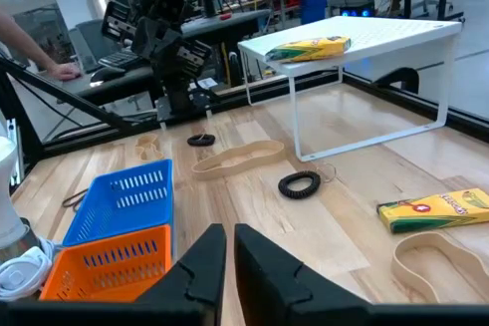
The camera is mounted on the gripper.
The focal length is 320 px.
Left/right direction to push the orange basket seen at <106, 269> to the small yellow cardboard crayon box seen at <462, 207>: right.
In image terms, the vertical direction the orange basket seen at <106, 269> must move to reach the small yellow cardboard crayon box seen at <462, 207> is up.
